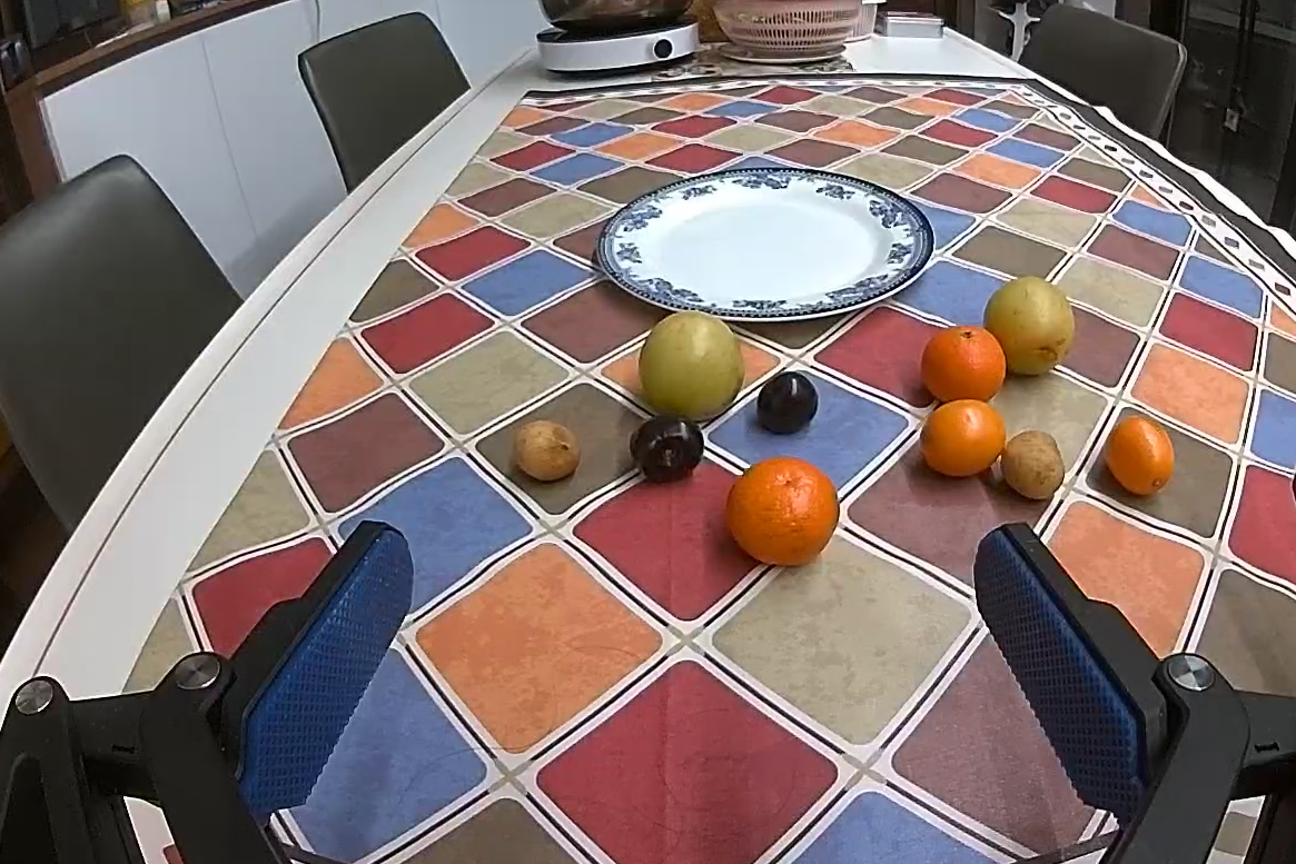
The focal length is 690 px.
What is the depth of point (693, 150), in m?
0.626
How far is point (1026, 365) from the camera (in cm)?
30.4
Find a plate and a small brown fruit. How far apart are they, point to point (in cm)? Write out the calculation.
Plate: at (765, 244), depth: about 45.0 cm
Small brown fruit: at (1031, 459), depth: about 24.4 cm
Gap across the image: about 13.9 cm
Depth gap = 45.0 - 24.4 = 20.6 cm
Distance = sqrt(gap across the image^2 + depth gap^2) = sqrt(13.9^2 + 20.6^2) = 24.9 cm
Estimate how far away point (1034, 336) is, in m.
0.296
